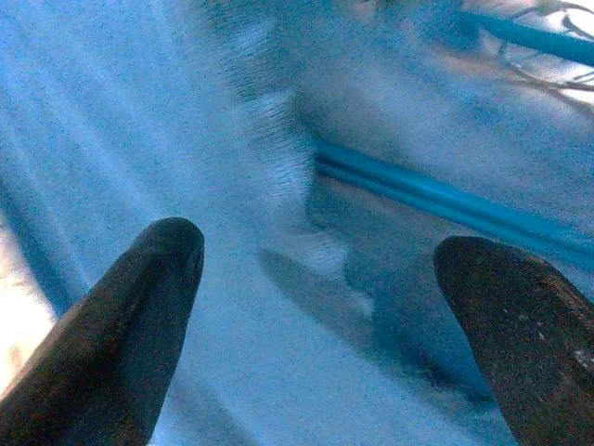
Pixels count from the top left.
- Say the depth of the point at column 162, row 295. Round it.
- ~7 cm
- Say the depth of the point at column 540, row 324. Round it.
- ~6 cm
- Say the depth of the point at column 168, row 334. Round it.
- ~8 cm
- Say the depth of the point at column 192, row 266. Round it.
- ~9 cm
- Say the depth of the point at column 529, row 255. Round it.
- ~8 cm
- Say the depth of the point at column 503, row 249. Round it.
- ~8 cm
